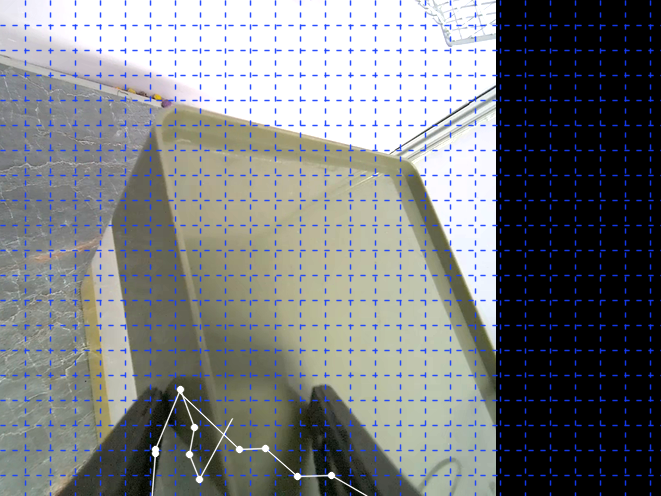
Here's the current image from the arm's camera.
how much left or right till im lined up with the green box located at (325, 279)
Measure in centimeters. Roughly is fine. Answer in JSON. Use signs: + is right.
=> {"right_cm": 4}
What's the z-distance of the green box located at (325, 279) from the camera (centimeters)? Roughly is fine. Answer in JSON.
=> {"value_cm": 13}
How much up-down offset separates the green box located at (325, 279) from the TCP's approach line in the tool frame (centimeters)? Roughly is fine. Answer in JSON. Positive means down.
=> {"down_cm": -2}
